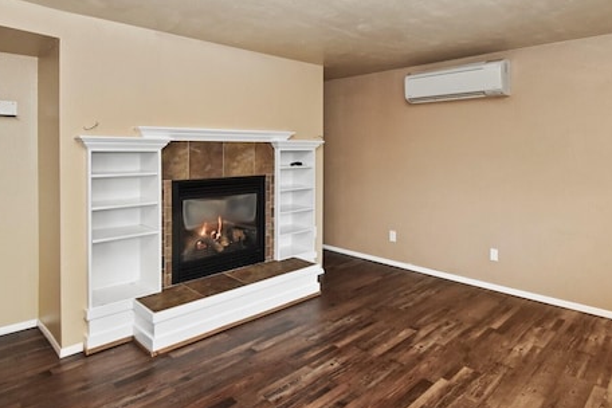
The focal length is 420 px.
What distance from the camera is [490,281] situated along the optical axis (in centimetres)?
430

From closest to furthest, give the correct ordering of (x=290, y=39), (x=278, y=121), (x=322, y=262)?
(x=290, y=39) < (x=278, y=121) < (x=322, y=262)

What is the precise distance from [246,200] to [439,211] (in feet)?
7.15

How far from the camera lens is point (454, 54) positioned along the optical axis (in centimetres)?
412

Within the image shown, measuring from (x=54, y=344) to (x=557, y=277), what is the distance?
4.29m

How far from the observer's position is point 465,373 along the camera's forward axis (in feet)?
8.83

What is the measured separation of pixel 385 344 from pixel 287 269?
1.30 m

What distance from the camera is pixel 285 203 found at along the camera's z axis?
474cm

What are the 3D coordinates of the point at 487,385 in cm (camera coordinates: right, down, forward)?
(114, 114, 256)

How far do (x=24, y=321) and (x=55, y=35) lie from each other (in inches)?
88.9

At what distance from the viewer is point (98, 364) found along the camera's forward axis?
9.67ft

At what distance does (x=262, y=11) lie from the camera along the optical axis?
9.35ft

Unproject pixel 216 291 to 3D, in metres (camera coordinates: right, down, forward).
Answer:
(-0.73, 0.72, 3.47)

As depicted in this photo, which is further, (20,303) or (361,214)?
(361,214)

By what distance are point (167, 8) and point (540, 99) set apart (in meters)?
3.29

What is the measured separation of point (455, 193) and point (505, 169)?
0.60 metres

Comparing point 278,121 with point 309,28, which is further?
point 278,121

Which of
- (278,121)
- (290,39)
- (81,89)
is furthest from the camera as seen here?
(278,121)

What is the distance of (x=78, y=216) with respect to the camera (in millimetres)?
3101

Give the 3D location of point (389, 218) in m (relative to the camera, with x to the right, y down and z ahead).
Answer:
(1.07, 0.18, 5.20)

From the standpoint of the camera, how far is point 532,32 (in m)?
3.33

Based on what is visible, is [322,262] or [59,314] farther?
[322,262]

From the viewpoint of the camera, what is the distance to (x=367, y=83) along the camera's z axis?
5.30m
